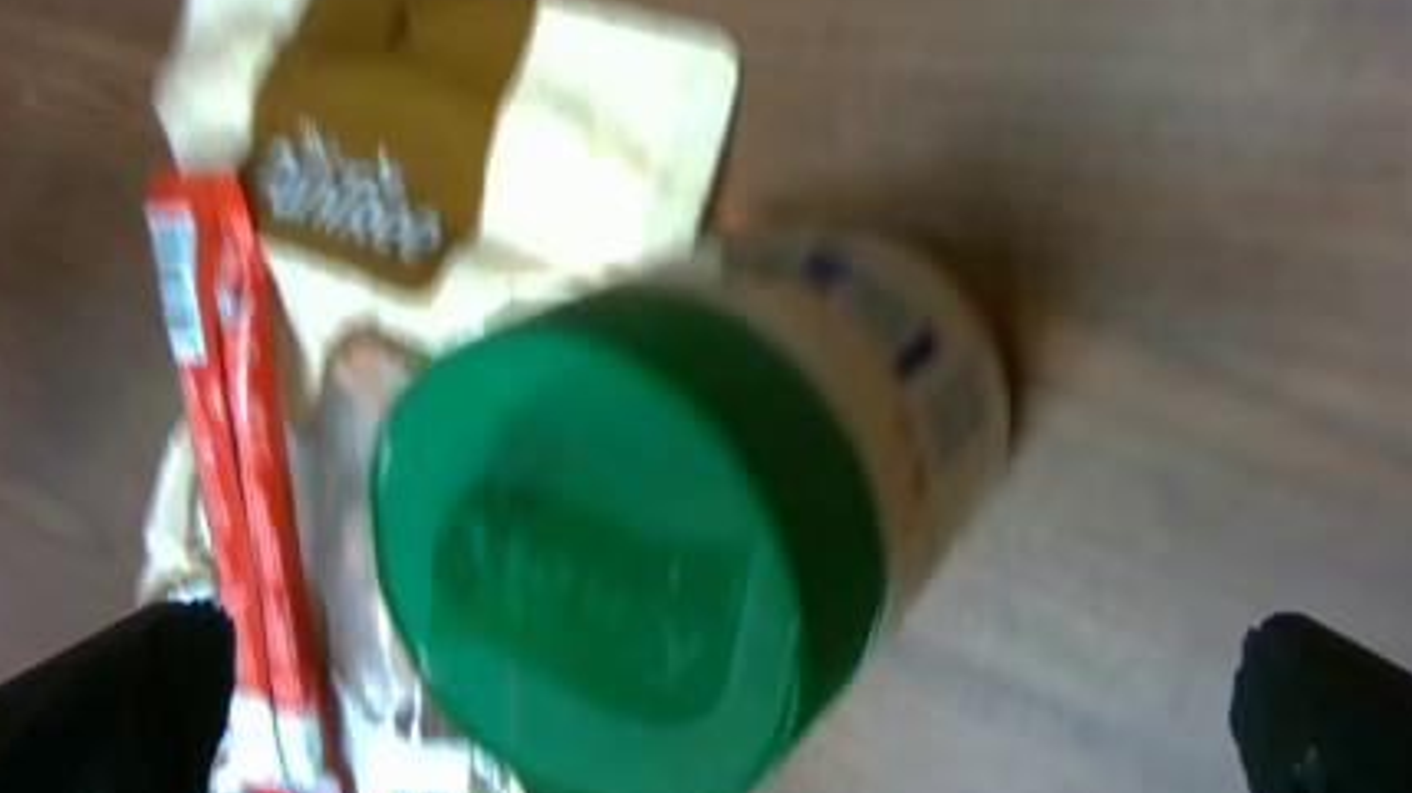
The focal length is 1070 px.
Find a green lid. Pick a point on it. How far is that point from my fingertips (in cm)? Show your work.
Where the fingertips would meet: at (735, 663), depth ≈ 9.5 cm
Green lid: at (627, 518), depth ≈ 11.8 cm
Ahead = object depth − fingertip depth = 11.8 − 9.5 = 2.3 cm
Right of the fingertips ≈ -1.2 cm
Down from the fingertips ≈ -0.8 cm
Straight-line distance = √(ahead² + right² + down²) = √(2.3² + (-1.2)² + (-0.8)²) = 2.7 cm
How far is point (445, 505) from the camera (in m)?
0.130
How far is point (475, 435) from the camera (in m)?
0.127
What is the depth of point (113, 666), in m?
0.080
